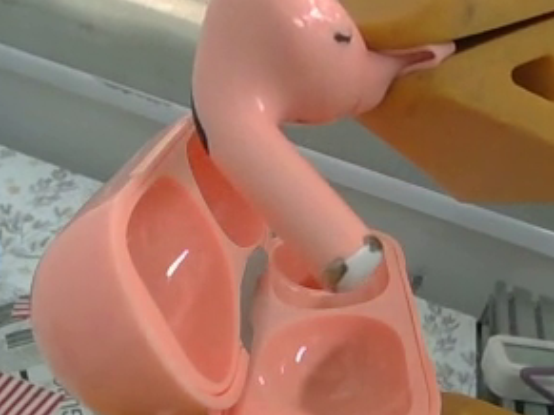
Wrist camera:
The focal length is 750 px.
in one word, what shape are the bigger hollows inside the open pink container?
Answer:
oval
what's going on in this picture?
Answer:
a yellow gripper is holding a pink earbud over its open pink charging case, with a floral-patterned surface behind.
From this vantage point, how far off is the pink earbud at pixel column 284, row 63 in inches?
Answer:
About 2.6 inches.
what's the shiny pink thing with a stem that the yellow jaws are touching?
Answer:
an earbud
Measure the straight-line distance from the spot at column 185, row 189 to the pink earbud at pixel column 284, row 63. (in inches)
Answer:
About 0.9 inches.
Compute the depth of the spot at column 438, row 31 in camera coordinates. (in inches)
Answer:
About 2.8 inches.
